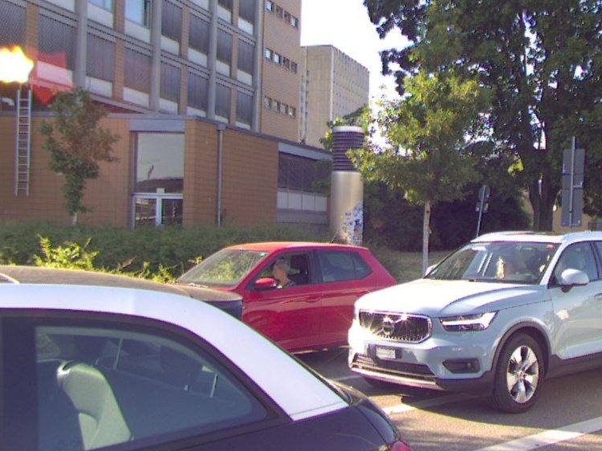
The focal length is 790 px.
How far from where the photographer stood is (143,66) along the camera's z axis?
151 feet

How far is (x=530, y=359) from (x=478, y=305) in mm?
758

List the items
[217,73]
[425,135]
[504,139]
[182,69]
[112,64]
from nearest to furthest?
[425,135] < [504,139] < [112,64] < [182,69] < [217,73]

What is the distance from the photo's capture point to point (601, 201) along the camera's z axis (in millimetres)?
46573

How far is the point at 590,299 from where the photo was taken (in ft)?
25.3

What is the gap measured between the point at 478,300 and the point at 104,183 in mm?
23251

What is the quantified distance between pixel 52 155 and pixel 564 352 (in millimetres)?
17468

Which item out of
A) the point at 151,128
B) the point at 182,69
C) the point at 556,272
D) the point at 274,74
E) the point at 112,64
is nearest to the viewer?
the point at 556,272

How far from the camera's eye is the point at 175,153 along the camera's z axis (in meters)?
31.5

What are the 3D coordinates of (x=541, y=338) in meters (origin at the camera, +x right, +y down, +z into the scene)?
(2.26, 1.02, 7.27)

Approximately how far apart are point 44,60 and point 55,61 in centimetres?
73

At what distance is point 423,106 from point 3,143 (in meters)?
19.3

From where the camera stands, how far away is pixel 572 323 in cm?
748

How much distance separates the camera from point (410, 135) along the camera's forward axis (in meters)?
15.1

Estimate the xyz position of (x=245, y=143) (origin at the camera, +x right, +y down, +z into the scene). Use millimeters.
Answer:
(-2073, -3056, 30678)

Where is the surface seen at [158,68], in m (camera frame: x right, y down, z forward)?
(-8.22, -8.85, 46.96)

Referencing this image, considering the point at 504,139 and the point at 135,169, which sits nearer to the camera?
the point at 135,169

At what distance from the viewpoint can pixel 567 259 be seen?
8.22 m

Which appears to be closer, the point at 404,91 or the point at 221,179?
the point at 404,91

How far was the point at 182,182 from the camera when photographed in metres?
27.6

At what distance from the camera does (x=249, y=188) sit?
3109cm

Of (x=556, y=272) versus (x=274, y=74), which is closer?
(x=556, y=272)

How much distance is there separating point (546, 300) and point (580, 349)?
2.40ft
